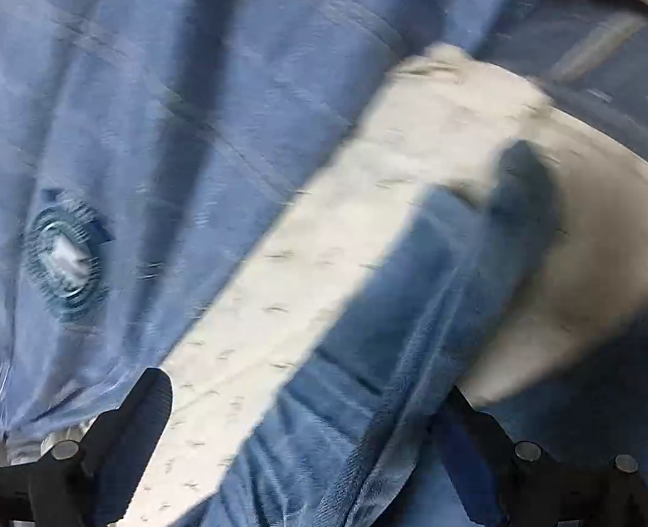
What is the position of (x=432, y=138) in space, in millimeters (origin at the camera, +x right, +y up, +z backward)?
(74, 84, -238)

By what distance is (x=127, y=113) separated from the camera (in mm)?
290

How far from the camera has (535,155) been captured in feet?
0.651

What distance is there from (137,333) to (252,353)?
0.186 metres

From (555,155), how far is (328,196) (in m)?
0.173

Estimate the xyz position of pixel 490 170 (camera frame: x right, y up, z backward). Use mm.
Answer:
(103, 57, -212)

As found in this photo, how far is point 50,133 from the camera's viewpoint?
29.4cm

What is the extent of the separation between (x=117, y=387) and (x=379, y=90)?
48.8cm

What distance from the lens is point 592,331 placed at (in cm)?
15.5

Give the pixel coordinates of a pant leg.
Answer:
(377, 388)

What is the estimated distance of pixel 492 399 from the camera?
0.566 ft

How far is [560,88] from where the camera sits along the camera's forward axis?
0.661 ft

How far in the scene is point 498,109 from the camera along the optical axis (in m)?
0.208

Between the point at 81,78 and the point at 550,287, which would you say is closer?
the point at 550,287

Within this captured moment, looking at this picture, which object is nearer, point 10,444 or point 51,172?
point 51,172

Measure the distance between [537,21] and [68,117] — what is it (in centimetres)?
45.1

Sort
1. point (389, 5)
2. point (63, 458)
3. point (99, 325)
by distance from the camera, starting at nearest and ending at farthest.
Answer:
point (63, 458) → point (389, 5) → point (99, 325)

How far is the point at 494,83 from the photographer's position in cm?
21.1

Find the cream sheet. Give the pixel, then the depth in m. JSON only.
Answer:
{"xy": [284, 277], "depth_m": 0.312}
